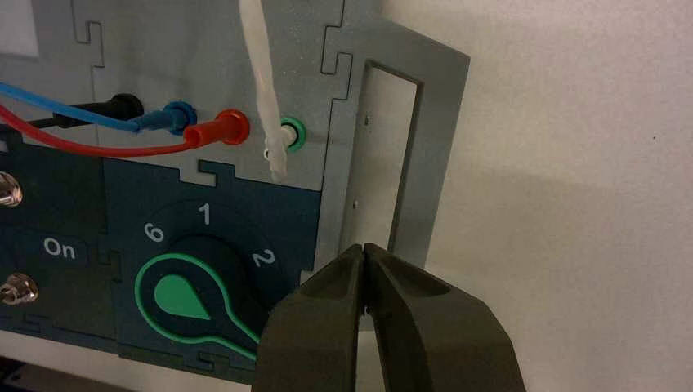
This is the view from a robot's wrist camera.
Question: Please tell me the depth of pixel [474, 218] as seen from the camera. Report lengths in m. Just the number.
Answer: 0.181

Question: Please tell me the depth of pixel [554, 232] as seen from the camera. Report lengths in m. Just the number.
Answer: 0.177

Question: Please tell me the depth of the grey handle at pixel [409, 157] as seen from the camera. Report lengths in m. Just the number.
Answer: 0.136

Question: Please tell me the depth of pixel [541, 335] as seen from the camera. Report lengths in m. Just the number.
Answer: 0.194

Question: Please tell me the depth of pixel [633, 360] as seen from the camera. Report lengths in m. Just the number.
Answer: 0.194

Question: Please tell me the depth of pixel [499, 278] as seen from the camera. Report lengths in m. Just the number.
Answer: 0.189

